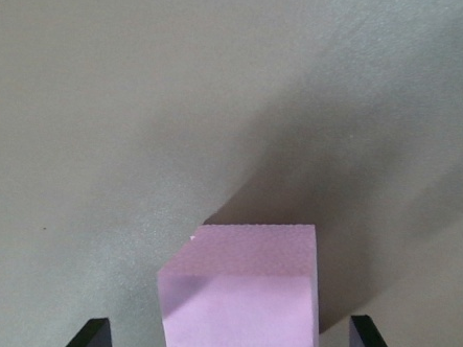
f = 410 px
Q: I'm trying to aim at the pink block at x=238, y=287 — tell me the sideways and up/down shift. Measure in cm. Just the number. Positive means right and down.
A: (0.3, -1.9)
